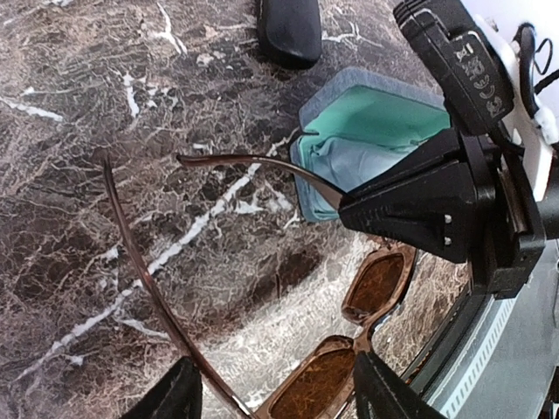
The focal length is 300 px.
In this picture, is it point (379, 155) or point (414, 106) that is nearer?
point (414, 106)

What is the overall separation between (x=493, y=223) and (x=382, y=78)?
0.379ft

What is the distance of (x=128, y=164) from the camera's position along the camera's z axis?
182mm

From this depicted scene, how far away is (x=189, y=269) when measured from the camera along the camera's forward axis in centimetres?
18.4

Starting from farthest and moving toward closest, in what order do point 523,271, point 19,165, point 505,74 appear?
point 19,165 → point 523,271 → point 505,74

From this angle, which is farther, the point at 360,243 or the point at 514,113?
the point at 360,243

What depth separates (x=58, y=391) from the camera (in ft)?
0.42

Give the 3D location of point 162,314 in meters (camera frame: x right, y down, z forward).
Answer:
(-0.068, 0.064, 0.169)

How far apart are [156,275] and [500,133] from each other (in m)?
0.20

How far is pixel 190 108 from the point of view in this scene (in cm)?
21.0

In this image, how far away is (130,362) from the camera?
15.3 centimetres

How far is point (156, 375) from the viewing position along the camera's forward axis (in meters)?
0.16

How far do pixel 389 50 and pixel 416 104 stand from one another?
0.21m

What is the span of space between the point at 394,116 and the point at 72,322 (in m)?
0.27

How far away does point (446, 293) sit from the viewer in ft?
0.93

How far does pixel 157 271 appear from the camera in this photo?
175mm

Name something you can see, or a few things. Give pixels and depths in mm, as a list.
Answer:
- cloth (366, 152): 249 mm
- black oblong case (290, 30): 229 mm

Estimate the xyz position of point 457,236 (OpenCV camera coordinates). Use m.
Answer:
(0.096, 0.014, 0.135)
